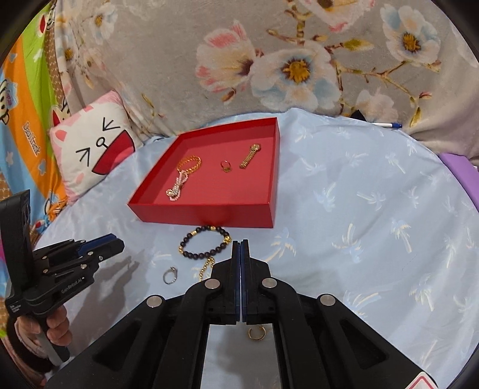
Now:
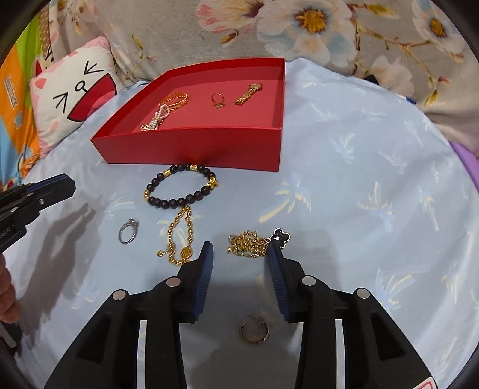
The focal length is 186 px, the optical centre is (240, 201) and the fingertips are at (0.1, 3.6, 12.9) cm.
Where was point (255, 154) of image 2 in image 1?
[255, 218]
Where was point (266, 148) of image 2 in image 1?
[263, 213]
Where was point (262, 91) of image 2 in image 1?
[260, 151]
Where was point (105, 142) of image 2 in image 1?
[141, 208]
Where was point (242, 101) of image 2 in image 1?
[245, 165]
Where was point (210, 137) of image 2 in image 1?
[222, 210]
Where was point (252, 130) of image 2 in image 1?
[250, 205]
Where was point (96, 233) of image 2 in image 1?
[144, 279]
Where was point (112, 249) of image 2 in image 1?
[159, 289]
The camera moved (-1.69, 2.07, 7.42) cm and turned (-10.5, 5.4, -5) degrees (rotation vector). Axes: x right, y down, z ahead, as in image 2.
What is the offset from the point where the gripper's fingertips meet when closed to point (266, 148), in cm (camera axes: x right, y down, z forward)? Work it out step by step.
In image 1: (263, 213)
Lens distortion: too large to triangulate
Depth ≈ 14.9 cm
Right of the camera ≈ 2.2 cm
Down from the camera ≈ -4.4 cm
From the fingertips = (right, down, depth) - fingertips = (2.2, -4.4, 14.9) - (0.1, 3.6, 12.9) = (2.1, -8.0, 2.0) cm
If I closed now, would that point be between the fingertips? no
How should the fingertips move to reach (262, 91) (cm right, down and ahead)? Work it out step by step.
In image 1: (260, 151)
Lens distortion: too large to triangulate
Depth ≈ 26.7 cm
Right of the camera ≈ 3.6 cm
Down from the camera ≈ -18.1 cm
From the fingertips = (right, down, depth) - fingertips = (3.6, -18.1, 26.7) - (0.1, 3.6, 12.9) = (3.5, -21.7, 13.8) cm
If I closed now, would that point be between the fingertips? no
